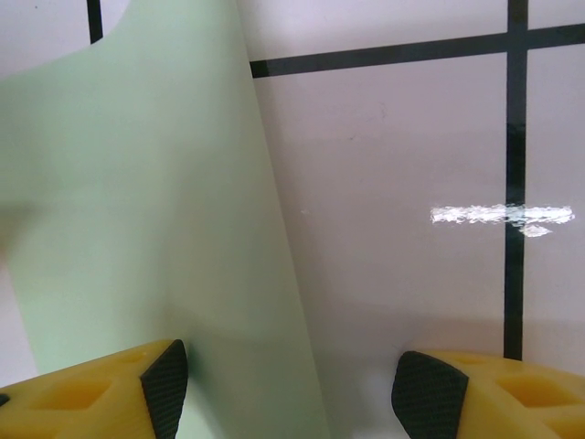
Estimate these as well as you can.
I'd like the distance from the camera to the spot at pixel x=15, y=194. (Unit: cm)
Relative to the camera, the spot at pixel x=15, y=194 sits at a depth of 9.8 cm.
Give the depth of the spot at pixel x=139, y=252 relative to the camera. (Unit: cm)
The depth of the spot at pixel x=139, y=252 is 9.4 cm.
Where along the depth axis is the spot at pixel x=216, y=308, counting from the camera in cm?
The spot at pixel x=216, y=308 has a depth from the camera of 9.2 cm.
